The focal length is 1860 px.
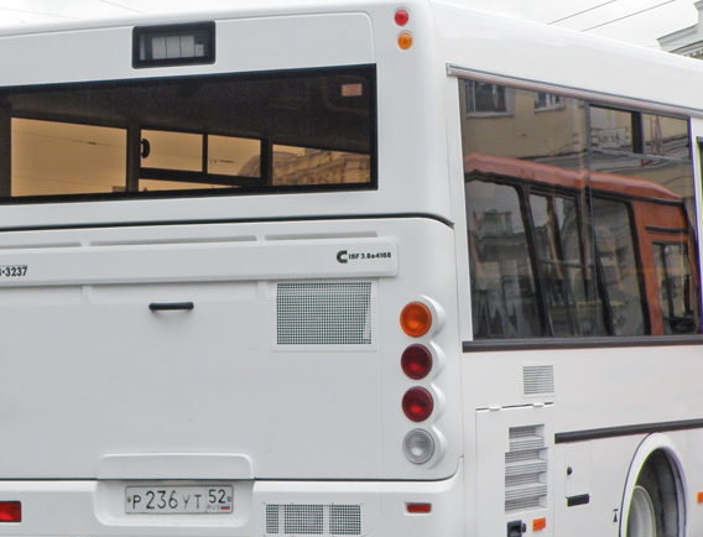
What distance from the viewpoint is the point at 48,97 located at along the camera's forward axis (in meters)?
8.66

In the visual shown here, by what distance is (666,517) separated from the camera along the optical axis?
9.92 metres

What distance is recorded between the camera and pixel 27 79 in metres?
8.69

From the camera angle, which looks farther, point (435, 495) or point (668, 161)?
point (668, 161)

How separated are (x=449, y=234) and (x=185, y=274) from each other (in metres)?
1.23

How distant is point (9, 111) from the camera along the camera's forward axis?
8.72 m

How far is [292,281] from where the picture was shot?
8.18 m

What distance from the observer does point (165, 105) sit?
846 centimetres

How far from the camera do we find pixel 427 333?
7.90 m

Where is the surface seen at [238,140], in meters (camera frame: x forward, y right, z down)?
(8.30, -0.50, -0.57)

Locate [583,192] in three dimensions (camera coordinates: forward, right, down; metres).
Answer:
(9.07, 1.14, -0.37)

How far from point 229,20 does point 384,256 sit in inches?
52.7

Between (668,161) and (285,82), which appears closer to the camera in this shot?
(285,82)

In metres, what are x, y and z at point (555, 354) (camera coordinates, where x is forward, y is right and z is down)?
(8.72, 0.96, 0.40)

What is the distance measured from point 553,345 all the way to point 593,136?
3.83ft

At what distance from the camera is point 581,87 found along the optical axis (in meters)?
9.16

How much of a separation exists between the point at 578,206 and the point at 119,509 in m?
2.63

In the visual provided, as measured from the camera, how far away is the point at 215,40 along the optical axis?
8.42m

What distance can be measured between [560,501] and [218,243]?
2.01m

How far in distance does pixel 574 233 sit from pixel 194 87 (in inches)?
77.8
